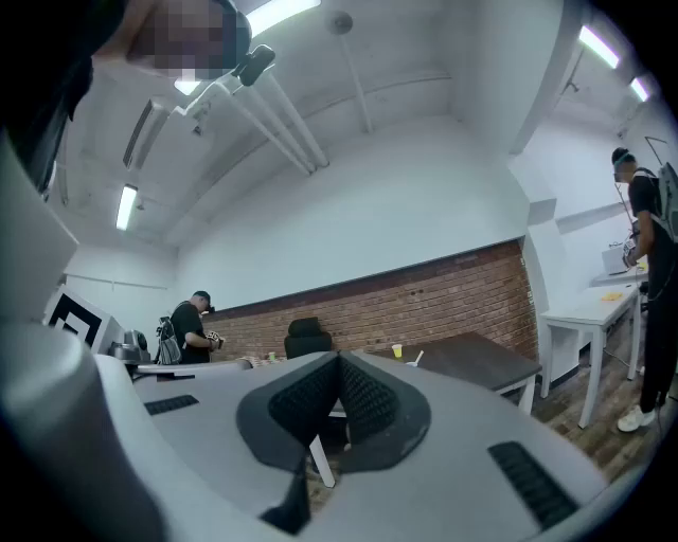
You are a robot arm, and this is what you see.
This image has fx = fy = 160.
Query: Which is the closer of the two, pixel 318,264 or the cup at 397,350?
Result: The cup at 397,350 is the nearer one.
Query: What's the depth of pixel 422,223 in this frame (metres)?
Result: That's 1.166 metres.
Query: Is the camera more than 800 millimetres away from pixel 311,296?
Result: yes
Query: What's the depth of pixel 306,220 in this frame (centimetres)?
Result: About 155.4 centimetres.
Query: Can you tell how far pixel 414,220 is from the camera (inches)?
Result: Its depth is about 46.9 inches.
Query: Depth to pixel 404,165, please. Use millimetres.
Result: Maybe 1275 millimetres.
